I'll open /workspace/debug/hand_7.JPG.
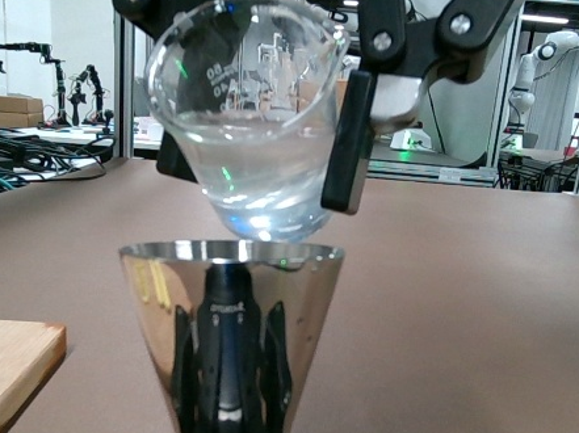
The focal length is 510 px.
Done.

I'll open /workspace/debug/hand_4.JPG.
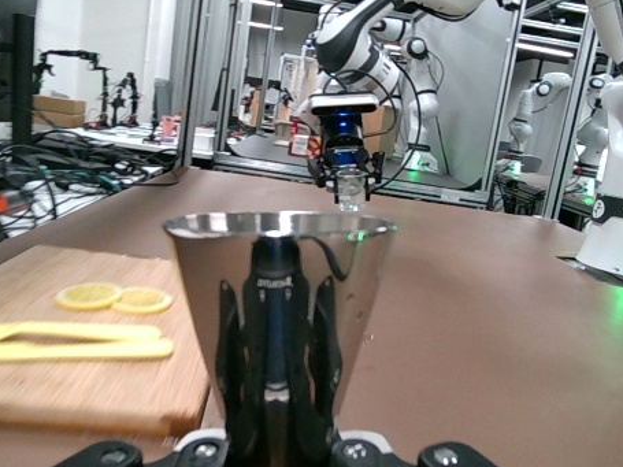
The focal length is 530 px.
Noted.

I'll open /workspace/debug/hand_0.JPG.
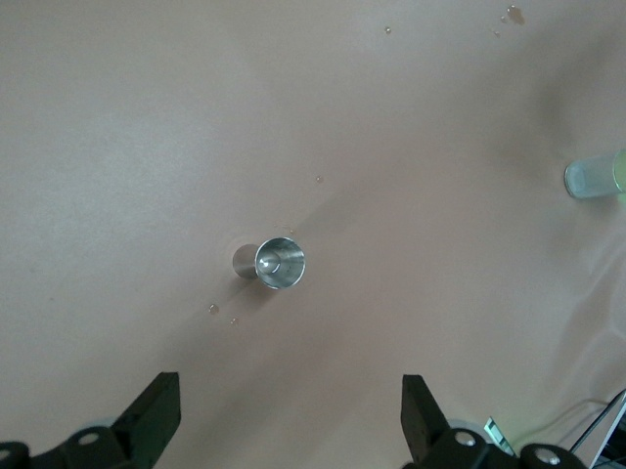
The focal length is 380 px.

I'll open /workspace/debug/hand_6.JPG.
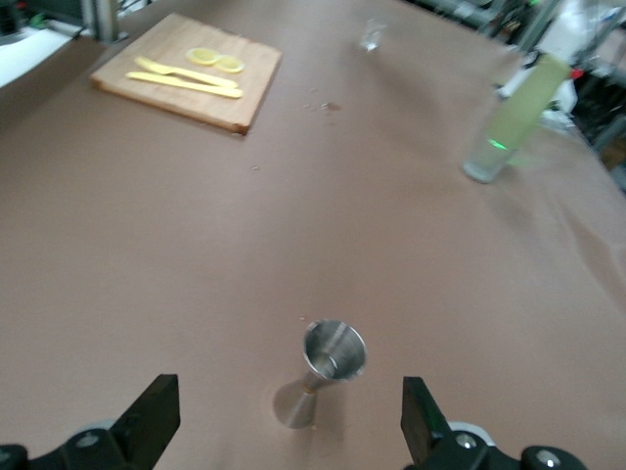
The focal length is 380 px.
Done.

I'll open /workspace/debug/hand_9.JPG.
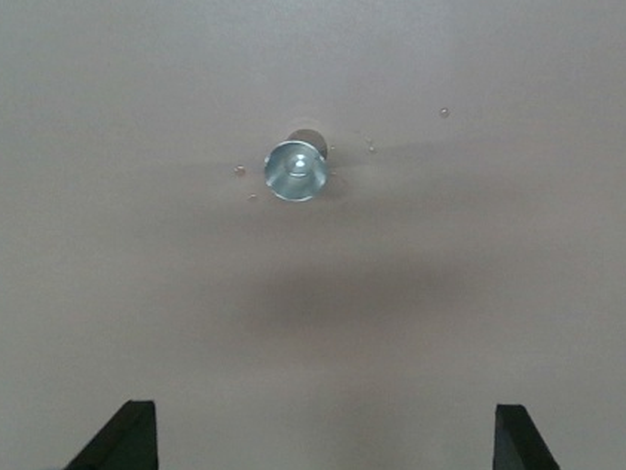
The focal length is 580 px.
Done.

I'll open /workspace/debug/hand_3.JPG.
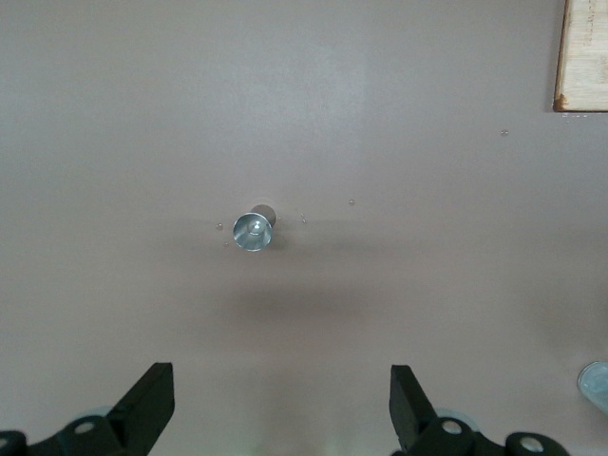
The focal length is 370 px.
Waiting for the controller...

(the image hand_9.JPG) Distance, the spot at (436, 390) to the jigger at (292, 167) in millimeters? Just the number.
321

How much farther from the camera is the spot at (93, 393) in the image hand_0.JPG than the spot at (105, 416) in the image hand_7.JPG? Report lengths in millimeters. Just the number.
137

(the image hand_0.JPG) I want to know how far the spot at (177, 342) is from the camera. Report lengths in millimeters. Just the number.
416

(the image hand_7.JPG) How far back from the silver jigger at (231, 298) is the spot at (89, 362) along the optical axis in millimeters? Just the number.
195

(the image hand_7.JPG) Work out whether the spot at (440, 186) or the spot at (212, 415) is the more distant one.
spot at (440, 186)

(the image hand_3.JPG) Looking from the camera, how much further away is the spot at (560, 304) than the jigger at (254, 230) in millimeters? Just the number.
142

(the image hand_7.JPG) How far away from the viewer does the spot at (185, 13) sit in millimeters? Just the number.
160

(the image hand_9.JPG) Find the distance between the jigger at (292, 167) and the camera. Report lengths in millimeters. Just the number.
450

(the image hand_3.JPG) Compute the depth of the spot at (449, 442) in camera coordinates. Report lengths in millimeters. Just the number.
97

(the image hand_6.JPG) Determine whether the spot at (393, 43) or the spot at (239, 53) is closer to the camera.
spot at (239, 53)

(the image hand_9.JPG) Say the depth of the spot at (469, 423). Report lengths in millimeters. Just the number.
636

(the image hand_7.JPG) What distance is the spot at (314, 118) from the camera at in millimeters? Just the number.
151

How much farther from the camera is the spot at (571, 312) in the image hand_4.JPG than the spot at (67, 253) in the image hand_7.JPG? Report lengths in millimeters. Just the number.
239

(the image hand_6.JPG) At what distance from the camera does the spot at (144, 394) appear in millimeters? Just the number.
130

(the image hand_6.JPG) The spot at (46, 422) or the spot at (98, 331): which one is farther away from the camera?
spot at (98, 331)

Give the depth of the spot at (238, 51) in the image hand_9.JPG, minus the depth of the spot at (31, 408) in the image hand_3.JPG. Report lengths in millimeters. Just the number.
-91

